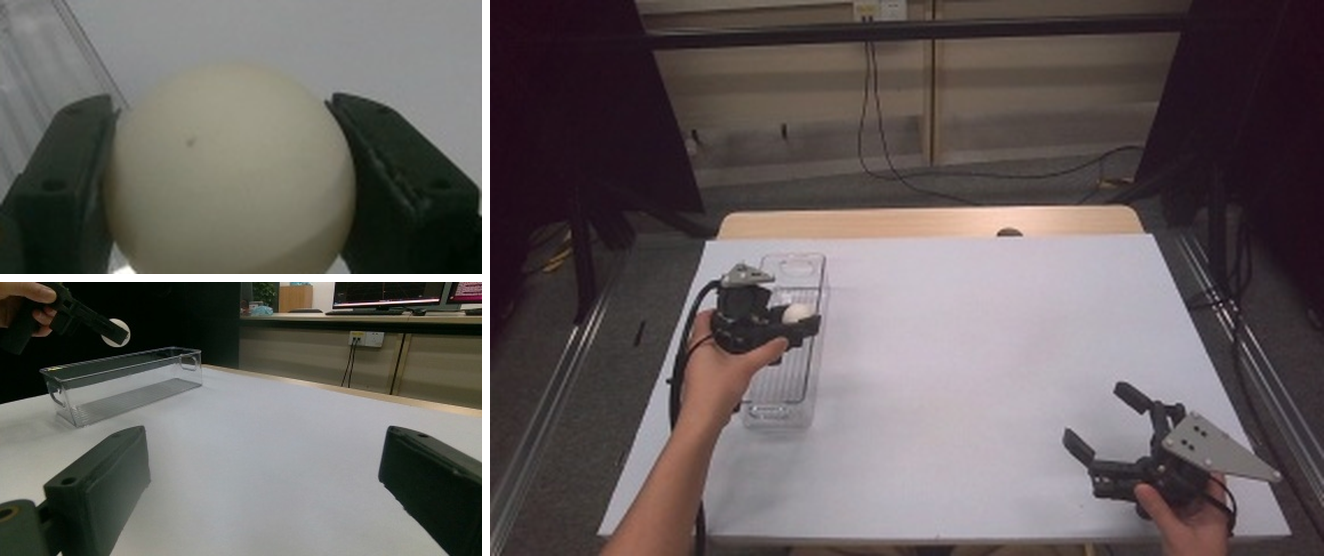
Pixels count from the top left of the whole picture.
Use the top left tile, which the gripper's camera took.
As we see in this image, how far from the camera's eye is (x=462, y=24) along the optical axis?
12.48 inches

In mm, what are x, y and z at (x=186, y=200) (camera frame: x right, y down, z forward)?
(-8, 9, 79)

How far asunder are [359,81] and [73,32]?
13.8cm

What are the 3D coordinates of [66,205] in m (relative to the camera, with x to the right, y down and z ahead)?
(-0.023, 0.009, 0.071)

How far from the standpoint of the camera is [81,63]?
0.803 ft

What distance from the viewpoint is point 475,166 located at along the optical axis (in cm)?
27.1

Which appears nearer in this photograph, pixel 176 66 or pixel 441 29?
pixel 176 66

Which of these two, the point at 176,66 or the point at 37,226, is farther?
the point at 176,66

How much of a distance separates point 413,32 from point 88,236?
0.26 meters

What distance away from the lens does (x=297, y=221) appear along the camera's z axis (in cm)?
8.0

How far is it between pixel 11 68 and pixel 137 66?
0.06m

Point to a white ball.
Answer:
(230, 187)

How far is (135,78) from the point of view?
0.25m

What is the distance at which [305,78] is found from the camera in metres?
0.27

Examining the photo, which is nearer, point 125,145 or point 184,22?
point 125,145

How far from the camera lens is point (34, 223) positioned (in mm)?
71

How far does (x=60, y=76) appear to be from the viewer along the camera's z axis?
0.782ft

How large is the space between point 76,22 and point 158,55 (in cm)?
4.1
